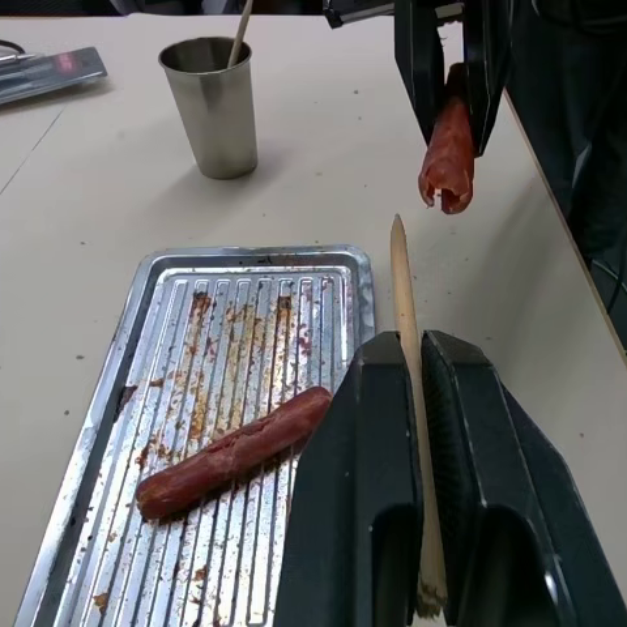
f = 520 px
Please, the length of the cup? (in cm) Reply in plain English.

Physically, the cup is about 9.9cm in length.

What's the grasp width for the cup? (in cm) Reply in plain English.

The cup measures 5.2cm across.

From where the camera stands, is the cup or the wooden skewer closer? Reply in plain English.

Between the cup and the wooden skewer, the one more in the foreground is the wooden skewer.

